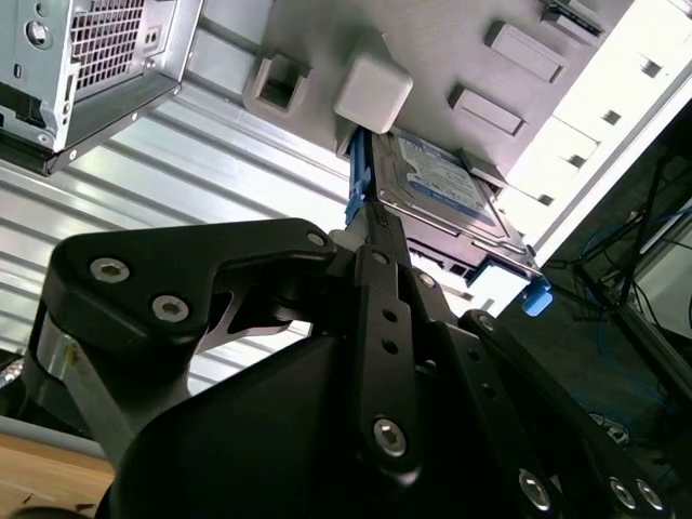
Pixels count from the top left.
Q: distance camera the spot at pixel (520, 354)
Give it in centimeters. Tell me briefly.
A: 12 cm, roughly.
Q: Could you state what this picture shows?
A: The picture shows a black gripper reaching towards a hard drive with blue parts amid metal panels and housings.
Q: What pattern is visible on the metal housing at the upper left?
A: A grid of small openings.
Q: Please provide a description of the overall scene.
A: A black mechanical gripper with several metal fasteners extends towards a hard drive fitted with blue parts. Around it are metal surfaces, including a ridged silver panel and a perforated metal housing. A darker area with cables is visible on the right, and a wooden surface appears at the lower left.
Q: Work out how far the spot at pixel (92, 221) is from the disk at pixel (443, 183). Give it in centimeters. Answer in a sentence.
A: They're about 31 cm apart.
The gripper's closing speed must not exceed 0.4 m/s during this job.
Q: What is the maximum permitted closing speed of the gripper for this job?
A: 0.4 m/s
